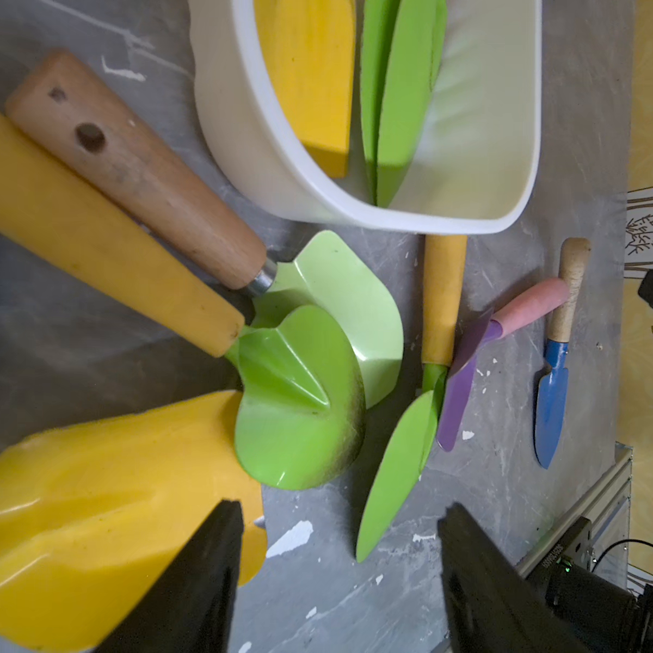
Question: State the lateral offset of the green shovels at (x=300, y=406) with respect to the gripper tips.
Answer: Looks like 0.013 m to the left.

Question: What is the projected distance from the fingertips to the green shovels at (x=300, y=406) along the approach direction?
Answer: 0.053 m or so.

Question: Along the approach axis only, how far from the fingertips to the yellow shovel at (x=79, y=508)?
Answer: Around 0.017 m forward.

